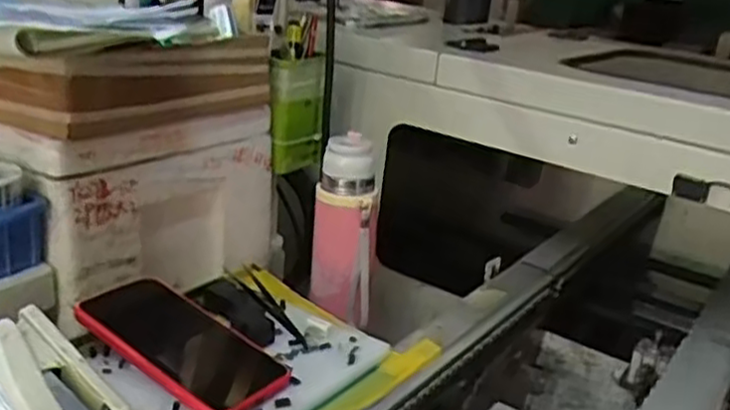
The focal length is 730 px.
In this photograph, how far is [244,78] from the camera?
2.239 feet

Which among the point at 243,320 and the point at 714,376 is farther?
the point at 714,376

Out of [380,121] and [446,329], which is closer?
[446,329]

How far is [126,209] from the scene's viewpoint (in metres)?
0.634

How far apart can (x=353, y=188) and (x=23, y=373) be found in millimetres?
347

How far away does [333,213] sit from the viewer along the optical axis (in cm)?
72.4

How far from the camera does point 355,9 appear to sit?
920 millimetres

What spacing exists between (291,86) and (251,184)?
4.39 inches

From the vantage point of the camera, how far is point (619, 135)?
0.708 m

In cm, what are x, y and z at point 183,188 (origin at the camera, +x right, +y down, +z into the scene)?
(-17.0, -1.5, 68.6)

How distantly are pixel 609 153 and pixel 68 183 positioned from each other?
495mm

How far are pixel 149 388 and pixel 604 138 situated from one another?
0.475 meters

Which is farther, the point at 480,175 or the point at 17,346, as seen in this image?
the point at 480,175

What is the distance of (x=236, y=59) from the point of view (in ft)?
2.201

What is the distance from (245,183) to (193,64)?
0.157m

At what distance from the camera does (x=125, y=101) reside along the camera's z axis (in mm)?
623

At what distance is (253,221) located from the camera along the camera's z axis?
2.544ft

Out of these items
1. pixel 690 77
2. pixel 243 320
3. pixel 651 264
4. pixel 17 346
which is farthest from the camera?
pixel 651 264

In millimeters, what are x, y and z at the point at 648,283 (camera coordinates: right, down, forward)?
(425, 117, 1097)

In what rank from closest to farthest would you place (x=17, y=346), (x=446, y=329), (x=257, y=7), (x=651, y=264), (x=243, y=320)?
(x=17, y=346), (x=243, y=320), (x=446, y=329), (x=257, y=7), (x=651, y=264)

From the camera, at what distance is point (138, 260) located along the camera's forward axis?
665mm

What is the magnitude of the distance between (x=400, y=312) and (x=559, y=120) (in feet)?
1.093

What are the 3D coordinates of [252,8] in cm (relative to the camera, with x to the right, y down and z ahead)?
(-11.6, -20.2, 75.3)
